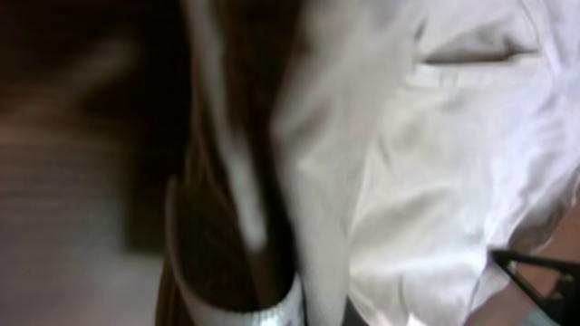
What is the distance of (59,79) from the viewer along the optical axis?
0.284ft

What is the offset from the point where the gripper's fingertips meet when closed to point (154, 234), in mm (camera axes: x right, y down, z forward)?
(-57, -4, 28)

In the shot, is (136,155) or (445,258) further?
(445,258)

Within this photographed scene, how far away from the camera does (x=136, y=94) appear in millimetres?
99

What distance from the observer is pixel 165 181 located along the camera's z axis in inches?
4.58

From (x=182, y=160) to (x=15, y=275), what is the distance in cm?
6.9

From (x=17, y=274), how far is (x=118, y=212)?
38mm

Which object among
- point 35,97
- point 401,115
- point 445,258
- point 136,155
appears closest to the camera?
point 35,97

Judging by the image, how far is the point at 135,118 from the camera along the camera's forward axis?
0.333 feet

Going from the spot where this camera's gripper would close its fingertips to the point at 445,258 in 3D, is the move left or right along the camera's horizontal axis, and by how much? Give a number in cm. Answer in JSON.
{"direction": "right", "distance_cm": 14.9}

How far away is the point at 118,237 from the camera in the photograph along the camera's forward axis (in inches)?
4.56

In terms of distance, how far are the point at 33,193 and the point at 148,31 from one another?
0.07 m

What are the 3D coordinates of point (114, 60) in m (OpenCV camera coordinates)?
(-0.055, -0.033, 0.091)

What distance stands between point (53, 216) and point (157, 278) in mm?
52

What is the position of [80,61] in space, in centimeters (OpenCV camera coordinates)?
(-6.3, -3.1, 8.7)

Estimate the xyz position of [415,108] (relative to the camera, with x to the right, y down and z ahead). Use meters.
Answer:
(0.078, -0.035, 0.185)

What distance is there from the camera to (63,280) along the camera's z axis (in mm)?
112

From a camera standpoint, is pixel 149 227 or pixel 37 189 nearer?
pixel 37 189

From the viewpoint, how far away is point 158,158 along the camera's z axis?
11.1 cm

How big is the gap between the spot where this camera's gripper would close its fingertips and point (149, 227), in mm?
64

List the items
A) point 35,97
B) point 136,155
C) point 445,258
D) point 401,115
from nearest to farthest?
1. point 35,97
2. point 136,155
3. point 401,115
4. point 445,258

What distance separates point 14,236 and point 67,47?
0.07 meters

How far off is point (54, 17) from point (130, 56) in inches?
0.79

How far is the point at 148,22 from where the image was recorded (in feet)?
0.30

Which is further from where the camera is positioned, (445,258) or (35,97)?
(445,258)

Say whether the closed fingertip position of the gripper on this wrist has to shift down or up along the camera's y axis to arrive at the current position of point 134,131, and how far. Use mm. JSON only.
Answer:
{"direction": "up", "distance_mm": 45}

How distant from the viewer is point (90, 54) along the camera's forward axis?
0.09 meters
